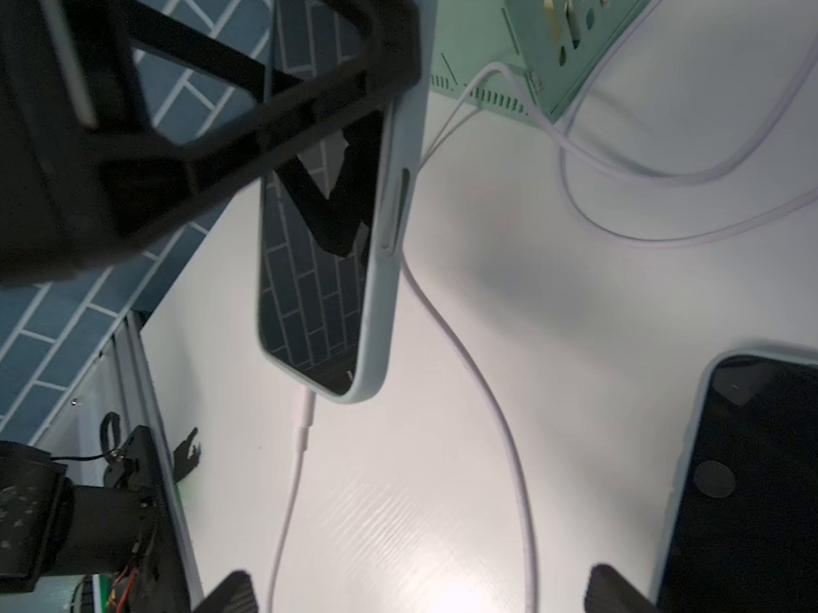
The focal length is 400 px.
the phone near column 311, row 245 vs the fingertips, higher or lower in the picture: higher
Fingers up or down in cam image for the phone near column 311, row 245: up
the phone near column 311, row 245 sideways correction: 3.5cm to the left
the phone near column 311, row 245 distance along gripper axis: 7.8cm
